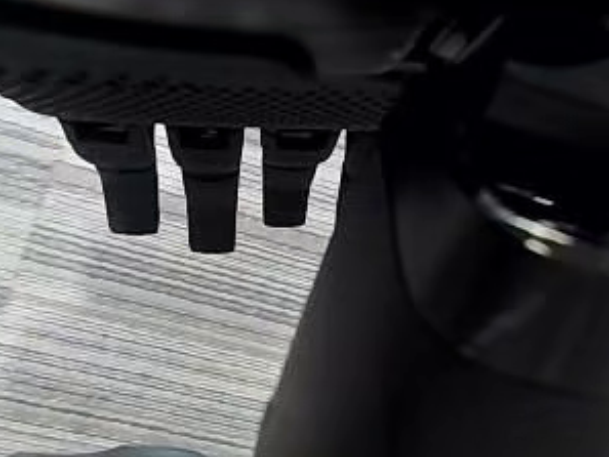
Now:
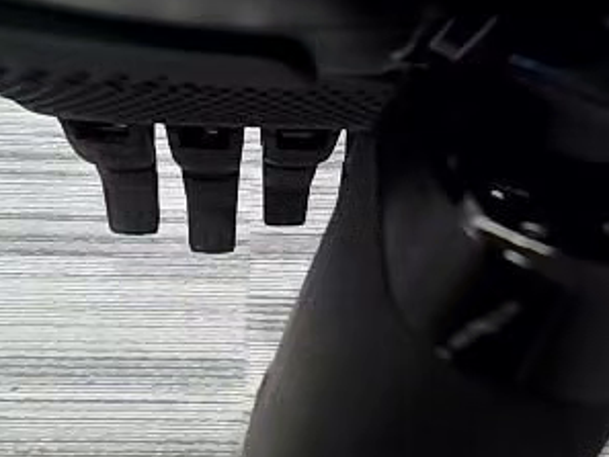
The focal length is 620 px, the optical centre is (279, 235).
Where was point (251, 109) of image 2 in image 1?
on the gripper
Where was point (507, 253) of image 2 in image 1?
on the gripper
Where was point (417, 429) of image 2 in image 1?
on the gripper
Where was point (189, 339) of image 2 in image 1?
out of view
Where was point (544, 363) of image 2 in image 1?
on the gripper
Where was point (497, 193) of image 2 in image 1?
on the gripper
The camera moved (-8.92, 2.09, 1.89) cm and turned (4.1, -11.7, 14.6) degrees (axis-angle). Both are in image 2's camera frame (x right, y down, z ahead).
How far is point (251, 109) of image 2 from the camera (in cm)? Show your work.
Same point in image 1: it moves with the camera, so can't triangulate
Depth ≈ 8.1 cm
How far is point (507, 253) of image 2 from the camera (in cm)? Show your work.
Same point in image 1: it moves with the camera, so can't triangulate
Depth ≈ 6.0 cm
